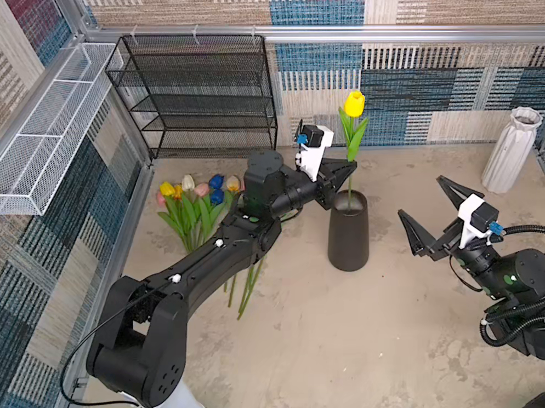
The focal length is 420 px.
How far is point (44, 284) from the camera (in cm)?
81.4
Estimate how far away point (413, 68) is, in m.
1.09
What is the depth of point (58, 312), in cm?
85.0
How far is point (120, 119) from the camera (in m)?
1.13
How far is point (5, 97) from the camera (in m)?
0.74
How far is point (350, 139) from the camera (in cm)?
74.7
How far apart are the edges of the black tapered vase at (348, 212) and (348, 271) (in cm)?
17.2
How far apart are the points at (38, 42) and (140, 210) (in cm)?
45.8
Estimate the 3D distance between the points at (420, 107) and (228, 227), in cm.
75.3
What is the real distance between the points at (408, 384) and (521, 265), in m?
0.39
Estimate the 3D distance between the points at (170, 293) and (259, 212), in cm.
23.4
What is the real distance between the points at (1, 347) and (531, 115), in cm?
117.0
